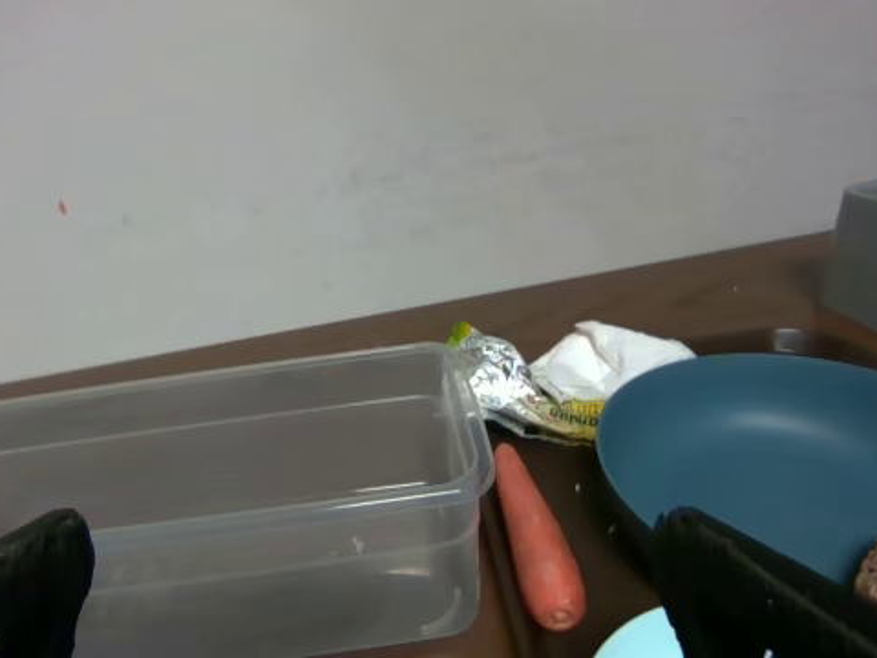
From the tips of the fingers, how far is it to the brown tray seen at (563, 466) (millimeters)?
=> Something like 307 millimeters.
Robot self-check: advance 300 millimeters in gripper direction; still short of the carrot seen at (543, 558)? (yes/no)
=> no
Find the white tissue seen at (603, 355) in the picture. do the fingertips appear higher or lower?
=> The fingertips are lower in the picture.
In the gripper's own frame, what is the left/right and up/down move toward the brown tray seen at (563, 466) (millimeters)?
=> The gripper should go 119 millimeters right and 170 millimeters down.
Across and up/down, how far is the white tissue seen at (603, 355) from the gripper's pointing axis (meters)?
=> Shift 0.168 meters right and 0.136 meters down.
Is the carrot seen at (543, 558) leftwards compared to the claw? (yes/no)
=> no
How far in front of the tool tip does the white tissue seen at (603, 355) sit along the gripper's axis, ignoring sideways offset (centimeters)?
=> 31.1 centimeters forward.
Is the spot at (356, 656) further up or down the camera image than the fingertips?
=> In the camera image, the spot at (356, 656) appears further down.
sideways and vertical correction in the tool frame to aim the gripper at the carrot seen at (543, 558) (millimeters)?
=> Aligning the claw with the carrot seen at (543, 558) in gripper coordinates takes 81 millimeters right and 150 millimeters down.
